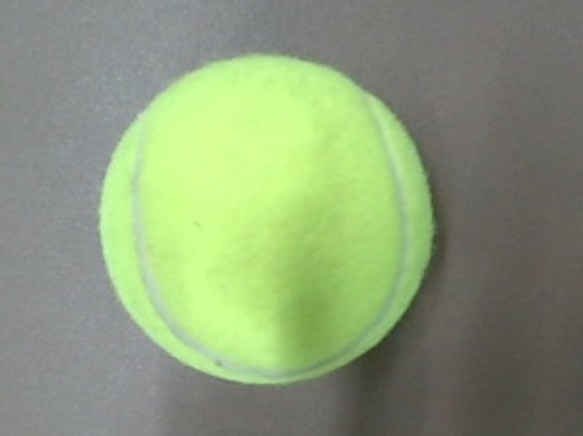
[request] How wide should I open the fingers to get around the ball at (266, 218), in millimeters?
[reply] Best guess: 65 millimeters.
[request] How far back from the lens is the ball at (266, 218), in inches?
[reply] 5.2 inches or so.
